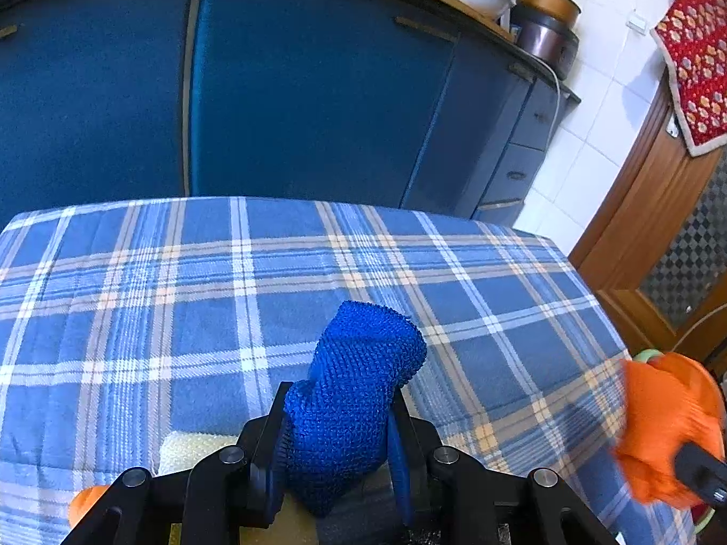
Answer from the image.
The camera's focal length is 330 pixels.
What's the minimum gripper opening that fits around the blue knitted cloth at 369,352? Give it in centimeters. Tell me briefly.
Somewhere near 3.3 cm.
